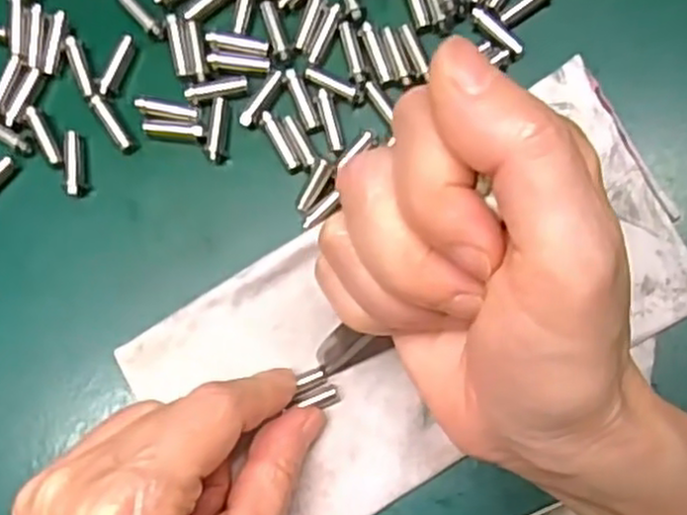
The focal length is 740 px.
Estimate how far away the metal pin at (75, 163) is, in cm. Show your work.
Edges: (73, 130), (76, 196)
Real size ≈ 2.2 cm
Size in the image = √((76 - 73)² + (196 - 130)²) = 66 px
Depth = focal length · real size / size in the image = 740 · 2.2 / 66 = 24.7 cm
